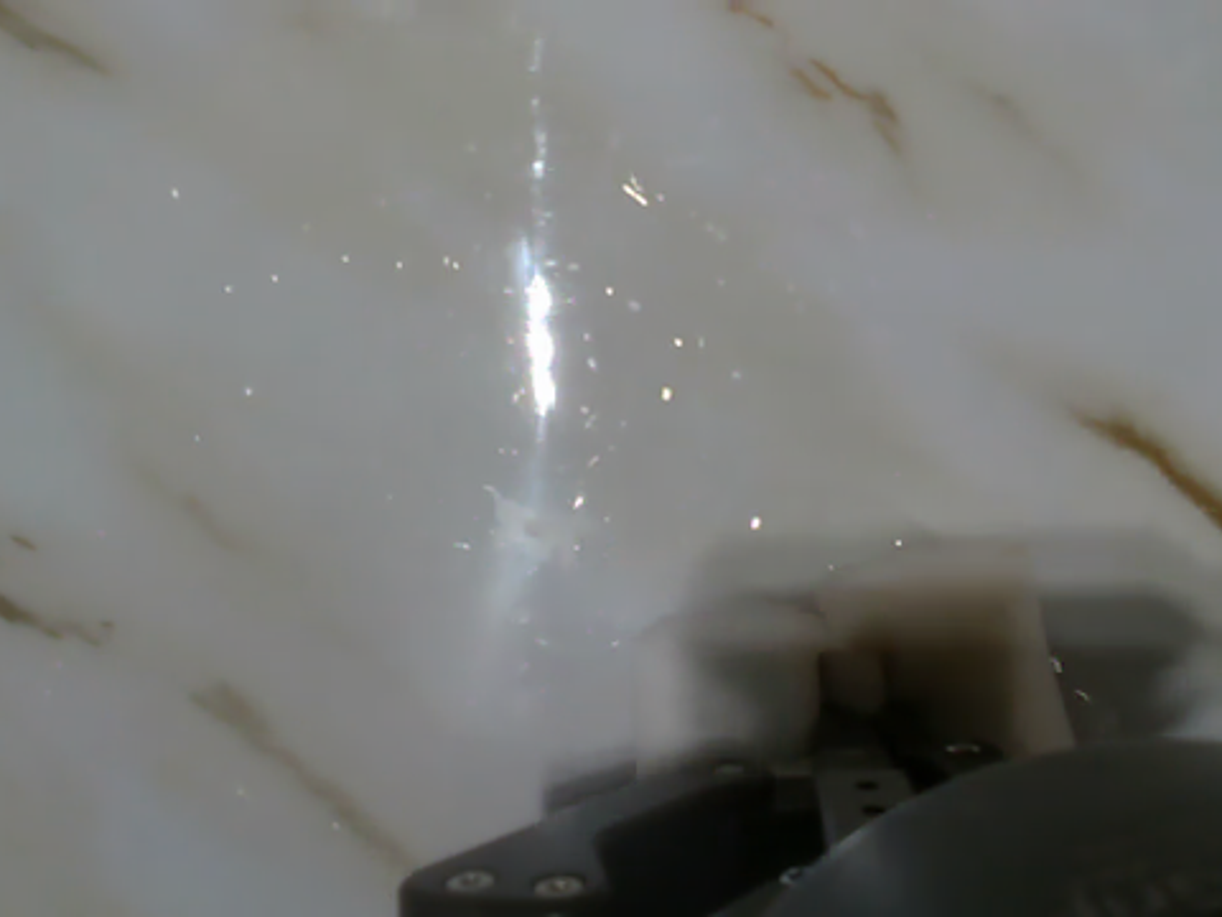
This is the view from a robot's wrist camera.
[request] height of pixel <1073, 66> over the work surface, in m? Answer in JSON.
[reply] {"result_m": 0.00}
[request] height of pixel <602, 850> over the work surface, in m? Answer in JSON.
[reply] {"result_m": 0.11}
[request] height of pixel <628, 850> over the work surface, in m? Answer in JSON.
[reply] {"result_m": 0.11}
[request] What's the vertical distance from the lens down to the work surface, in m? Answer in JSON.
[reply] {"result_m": 0.22}
